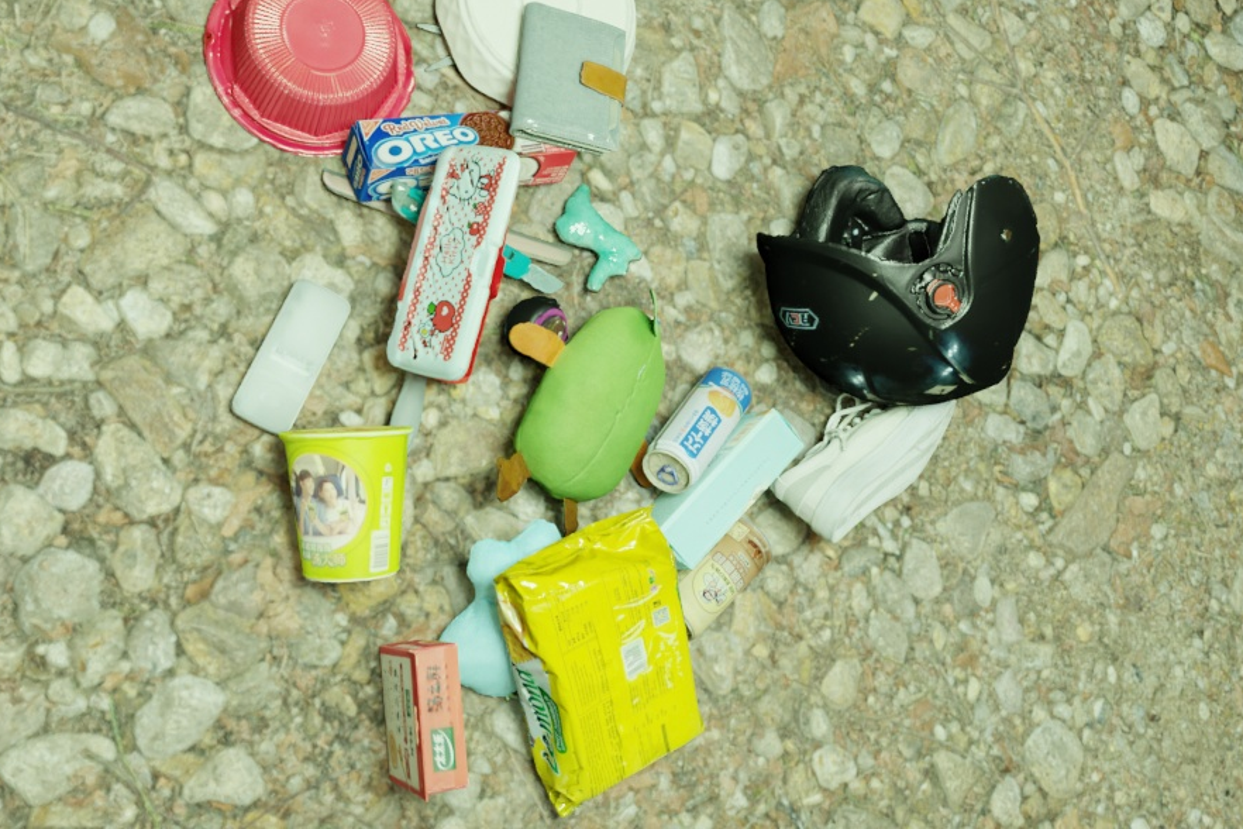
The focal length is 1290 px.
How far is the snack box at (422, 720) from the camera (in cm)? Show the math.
Edge pixels: (415, 641), (429, 798)
True span ≈ 12.8 cm
Span in pixels = √((429 - 415)² + (798 - 641)²) = 158 px
Depth = focal length · true span / span in pixels = 1290 · 12.8 / 158 = 104.5 cm
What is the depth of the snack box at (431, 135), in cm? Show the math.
Edge pixels: (346, 175), (576, 153)
True span ≈ 21.1 cm
Span in pixels = √((576 - 346)² + (175 - 153)²) = 231 px
Depth = focal length · true span / span in pixels = 1290 · 21.1 / 231 = 117.8 cm
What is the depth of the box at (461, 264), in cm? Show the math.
Edge pixels: (487, 146), (423, 377)
True span ≈ 20.3 cm
Span in pixels = √((487 - 423)² + (377 - 146)²) = 240 px
Depth = focal length · true span / span in pixels = 1290 · 20.3 / 240 = 109.1 cm
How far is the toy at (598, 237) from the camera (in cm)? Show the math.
Edge pixels: (566, 200), (625, 273)
True span ≈ 9.0 cm
Span in pixels = √((625 - 566)² + (273 - 200)²) = 94 px
Depth = focal length · true span / span in pixels = 1290 · 9.0 / 94 = 123.5 cm
